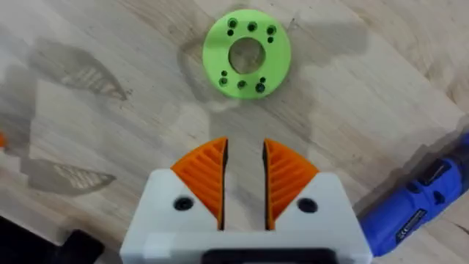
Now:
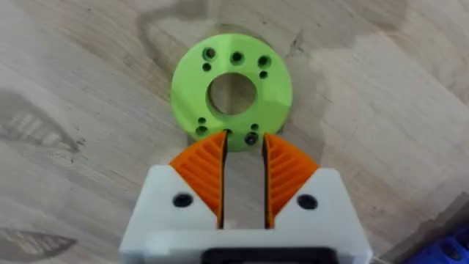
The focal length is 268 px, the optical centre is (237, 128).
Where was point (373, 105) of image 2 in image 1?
[351, 70]
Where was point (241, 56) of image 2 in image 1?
[255, 25]
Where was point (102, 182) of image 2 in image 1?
[142, 126]
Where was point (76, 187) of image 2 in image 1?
[121, 130]
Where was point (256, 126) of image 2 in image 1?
[263, 79]
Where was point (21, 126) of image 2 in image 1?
[86, 77]
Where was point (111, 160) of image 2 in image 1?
[150, 108]
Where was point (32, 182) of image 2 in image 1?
[87, 125]
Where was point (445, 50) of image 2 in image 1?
[403, 29]
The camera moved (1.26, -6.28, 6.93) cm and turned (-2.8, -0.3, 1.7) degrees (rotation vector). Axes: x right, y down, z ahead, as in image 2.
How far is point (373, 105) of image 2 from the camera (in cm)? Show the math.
Same point in image 1: (351, 70)
Lens distortion: small
Without the rotation = (351, 70) rotated by (2.8, 0.3, -1.7) degrees = (352, 53)
Parallax in y = 53 − 105 = -52 px
Pixels from centre = 53 − 128 = -75 px
Depth = (focal length × move down − pixels from centre × move ahead) / parallax = (268 × (-6.28) − (-75) × 6.93) / (-52) = (-1683.04 − (-519.75)) / (-52) = -1163.29 / (-52) = 22.4 cm
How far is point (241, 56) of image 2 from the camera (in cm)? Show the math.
Same point in image 1: (255, 25)
Lens distortion: small
Without the rotation = (255, 25) rotated by (2.8, 0.3, -1.7) degrees = (253, 9)
Parallax in y = 9 − 56 = -47 px
Pixels from centre = 9 − 128 = -119 px
Depth = (focal length × move down − pixels from centre × move ahead) / parallax = (268 × (-6.28) − (-119) × 6.93) / (-47) = (-1683.04 − (-824.67)) / (-47) = -858.37 / (-47) = 18.3 cm
